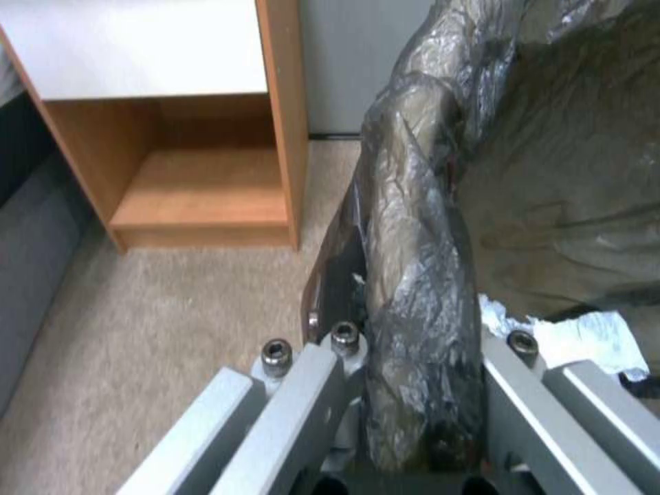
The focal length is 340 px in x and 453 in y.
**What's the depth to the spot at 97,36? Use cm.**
46.6

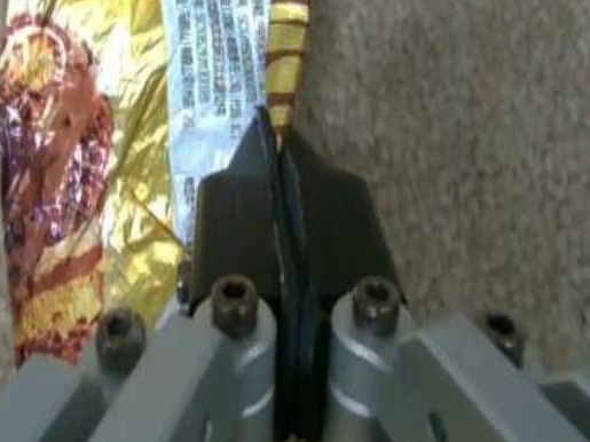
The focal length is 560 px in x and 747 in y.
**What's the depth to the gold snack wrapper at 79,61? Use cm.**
13.2

